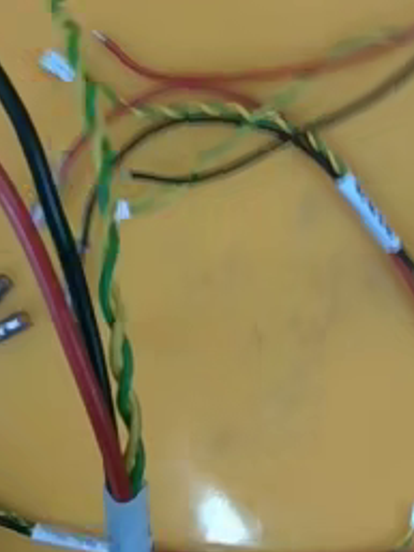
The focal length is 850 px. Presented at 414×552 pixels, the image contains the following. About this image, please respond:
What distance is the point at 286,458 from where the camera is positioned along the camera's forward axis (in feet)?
0.84

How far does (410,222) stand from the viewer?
0.744ft

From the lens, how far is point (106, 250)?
0.22m

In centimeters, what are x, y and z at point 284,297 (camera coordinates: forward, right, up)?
(23.4, 2.1, -0.5)

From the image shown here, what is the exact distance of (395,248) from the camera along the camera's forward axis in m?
0.23

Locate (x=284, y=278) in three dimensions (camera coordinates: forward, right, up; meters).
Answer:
(0.232, 0.020, 0.000)

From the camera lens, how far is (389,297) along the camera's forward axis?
23.6 centimetres

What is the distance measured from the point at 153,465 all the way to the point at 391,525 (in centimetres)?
7.5

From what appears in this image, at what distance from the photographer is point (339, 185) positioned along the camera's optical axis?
218mm

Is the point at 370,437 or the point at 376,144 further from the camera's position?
the point at 370,437

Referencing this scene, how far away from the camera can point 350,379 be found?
9.69 inches

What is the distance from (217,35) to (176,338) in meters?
0.08

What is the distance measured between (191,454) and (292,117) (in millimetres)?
104

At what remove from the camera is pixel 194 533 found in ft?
0.88

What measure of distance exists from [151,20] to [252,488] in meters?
0.14

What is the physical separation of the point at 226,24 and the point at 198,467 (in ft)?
0.42

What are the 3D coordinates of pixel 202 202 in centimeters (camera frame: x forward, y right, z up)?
(22.1, -0.1, 1.9)

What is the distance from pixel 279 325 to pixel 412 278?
3.8 cm

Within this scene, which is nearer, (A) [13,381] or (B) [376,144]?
(B) [376,144]

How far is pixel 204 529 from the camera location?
0.27 m
